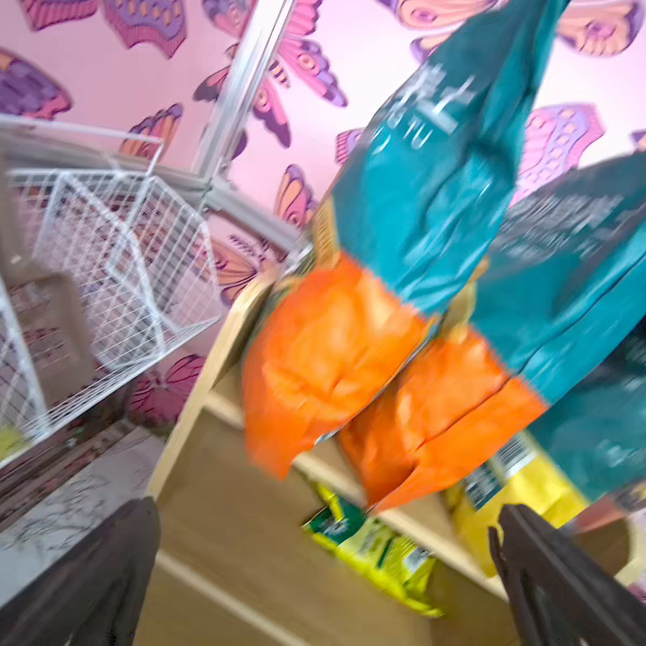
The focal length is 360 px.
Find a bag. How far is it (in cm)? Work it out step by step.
Position in the image: (407, 218)
Opposite edges: (333, 184), (474, 269)
Span in pixels = √((474 - 333)² + (269 - 184)²) = 165 px
Physical span ≈ 10.1 cm
Distance = focal length × physical span / span in pixels = 360 × 10.1 / 165 = 22.0 cm
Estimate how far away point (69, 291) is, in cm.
29.9
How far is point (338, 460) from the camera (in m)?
0.262
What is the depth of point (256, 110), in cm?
51.0
